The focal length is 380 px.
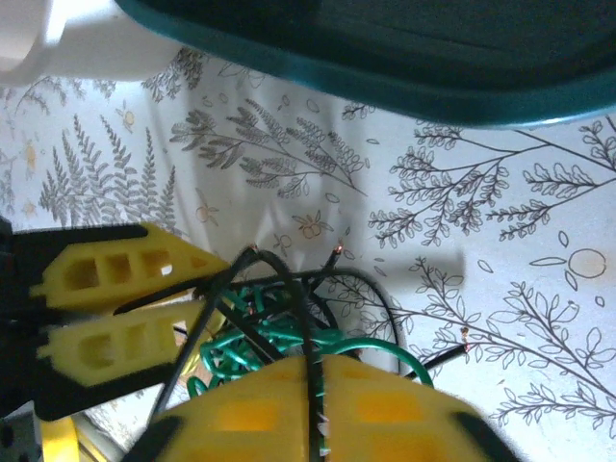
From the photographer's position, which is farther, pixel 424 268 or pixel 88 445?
pixel 88 445

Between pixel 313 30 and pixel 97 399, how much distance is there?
0.14 m

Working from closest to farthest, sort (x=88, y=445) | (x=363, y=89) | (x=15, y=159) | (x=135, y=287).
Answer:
(x=363, y=89)
(x=135, y=287)
(x=15, y=159)
(x=88, y=445)

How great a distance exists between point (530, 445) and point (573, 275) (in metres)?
0.06

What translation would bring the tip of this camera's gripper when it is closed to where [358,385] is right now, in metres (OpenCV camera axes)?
(0.008, -0.006, -0.020)

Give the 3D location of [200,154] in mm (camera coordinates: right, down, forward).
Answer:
(-54, -37, 184)

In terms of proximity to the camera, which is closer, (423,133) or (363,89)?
(363,89)

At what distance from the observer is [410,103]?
0.213 feet

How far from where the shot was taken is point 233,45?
0.270ft

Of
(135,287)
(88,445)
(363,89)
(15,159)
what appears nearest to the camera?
(363,89)

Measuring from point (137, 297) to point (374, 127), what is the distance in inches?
4.22

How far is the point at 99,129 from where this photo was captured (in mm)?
224

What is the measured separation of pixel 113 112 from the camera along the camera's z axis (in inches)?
8.44

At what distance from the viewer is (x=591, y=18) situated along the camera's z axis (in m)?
0.10

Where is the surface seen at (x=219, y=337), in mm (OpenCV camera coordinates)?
(-35, 41, 143)

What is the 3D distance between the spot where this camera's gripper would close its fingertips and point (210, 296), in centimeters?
5.3

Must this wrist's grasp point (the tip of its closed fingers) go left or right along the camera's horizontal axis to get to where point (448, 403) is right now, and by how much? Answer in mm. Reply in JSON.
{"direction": "right", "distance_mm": 23}

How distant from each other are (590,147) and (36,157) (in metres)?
0.33

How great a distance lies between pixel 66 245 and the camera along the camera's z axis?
0.12 meters

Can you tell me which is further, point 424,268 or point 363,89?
point 424,268

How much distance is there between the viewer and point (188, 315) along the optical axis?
0.444 feet

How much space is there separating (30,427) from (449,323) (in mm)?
150

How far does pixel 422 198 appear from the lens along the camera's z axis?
0.13 m

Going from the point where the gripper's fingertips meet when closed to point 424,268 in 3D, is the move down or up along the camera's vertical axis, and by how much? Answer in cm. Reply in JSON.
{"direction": "up", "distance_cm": 2.2}

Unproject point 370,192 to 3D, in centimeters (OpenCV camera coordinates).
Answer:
(2.2, -1.4, 14.1)

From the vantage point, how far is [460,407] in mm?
65

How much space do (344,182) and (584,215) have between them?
78mm
